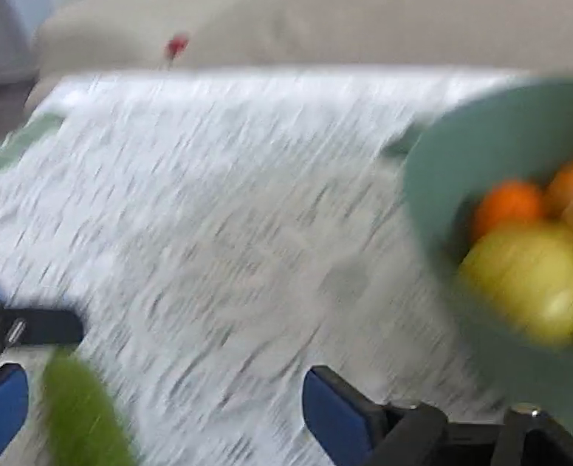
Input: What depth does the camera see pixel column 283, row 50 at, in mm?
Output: around 652 mm
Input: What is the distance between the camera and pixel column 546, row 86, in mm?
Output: around 271 mm
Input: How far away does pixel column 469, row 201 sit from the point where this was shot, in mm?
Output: around 278 mm
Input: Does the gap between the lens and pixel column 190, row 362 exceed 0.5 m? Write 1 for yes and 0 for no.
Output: 0
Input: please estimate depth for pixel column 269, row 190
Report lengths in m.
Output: around 0.40 m
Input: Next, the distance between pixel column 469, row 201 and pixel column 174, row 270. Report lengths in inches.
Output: around 7 in
